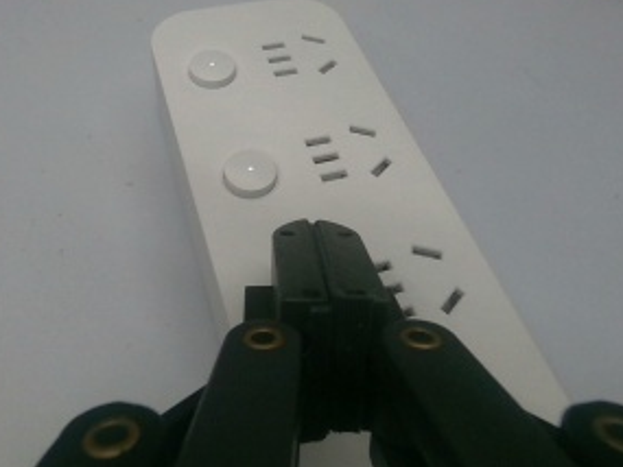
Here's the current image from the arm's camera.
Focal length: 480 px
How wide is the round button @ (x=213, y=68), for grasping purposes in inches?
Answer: 0.6 inches
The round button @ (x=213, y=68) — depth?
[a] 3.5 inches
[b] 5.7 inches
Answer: b
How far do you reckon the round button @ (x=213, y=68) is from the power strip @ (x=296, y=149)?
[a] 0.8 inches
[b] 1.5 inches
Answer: b
